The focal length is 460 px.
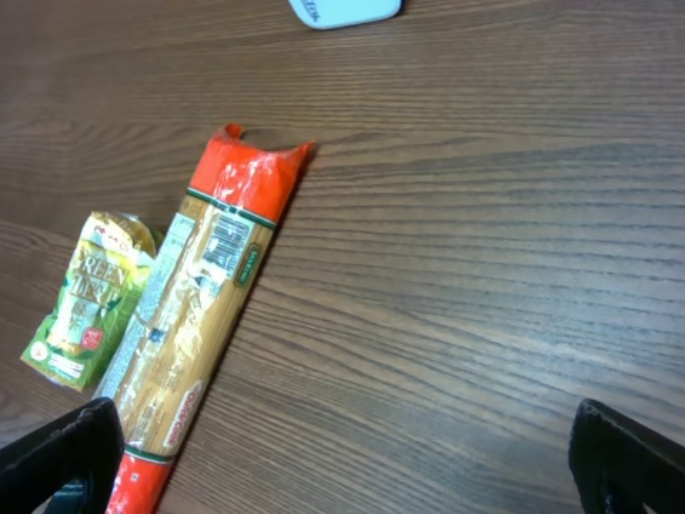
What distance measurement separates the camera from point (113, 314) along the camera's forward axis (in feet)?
1.179

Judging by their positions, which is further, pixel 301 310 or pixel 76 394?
pixel 76 394

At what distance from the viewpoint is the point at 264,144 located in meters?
0.378

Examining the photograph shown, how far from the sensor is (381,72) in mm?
347

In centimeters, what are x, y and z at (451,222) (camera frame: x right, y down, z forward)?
(6.9, -2.2, 29.4)

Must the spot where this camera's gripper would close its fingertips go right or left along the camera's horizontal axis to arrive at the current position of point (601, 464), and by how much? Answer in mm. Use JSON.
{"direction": "right", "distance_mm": 47}

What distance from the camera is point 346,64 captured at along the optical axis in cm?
36.3

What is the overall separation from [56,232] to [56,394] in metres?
0.163

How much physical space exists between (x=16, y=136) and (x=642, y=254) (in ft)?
2.127

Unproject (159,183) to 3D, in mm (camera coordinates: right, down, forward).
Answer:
(-167, -67, 421)

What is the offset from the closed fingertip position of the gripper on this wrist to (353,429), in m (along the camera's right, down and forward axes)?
(0.007, 0.072, 0.193)

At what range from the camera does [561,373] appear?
0.810 ft

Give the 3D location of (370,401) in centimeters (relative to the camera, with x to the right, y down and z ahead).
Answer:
(1.7, 9.0, 28.8)

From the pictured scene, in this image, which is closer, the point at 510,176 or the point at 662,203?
the point at 662,203

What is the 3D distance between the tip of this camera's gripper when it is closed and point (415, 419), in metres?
0.193

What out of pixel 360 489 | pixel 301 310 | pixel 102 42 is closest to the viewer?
pixel 360 489

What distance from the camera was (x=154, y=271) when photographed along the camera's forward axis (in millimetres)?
344

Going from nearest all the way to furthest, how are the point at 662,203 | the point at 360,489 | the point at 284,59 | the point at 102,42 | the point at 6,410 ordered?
the point at 662,203 < the point at 360,489 < the point at 284,59 < the point at 6,410 < the point at 102,42

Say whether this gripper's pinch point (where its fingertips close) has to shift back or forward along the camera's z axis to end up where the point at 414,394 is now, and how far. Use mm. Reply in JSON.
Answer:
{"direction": "forward", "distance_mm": 182}

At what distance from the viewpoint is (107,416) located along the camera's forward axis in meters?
0.091

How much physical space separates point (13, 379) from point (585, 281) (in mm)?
497

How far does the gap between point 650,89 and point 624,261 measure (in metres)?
0.104

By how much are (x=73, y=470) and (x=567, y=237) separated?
0.257m

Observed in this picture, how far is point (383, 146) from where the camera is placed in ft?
1.082

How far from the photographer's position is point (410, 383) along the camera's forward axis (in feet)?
0.918

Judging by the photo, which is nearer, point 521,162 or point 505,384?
point 505,384

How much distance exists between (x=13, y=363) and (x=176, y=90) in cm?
30.7
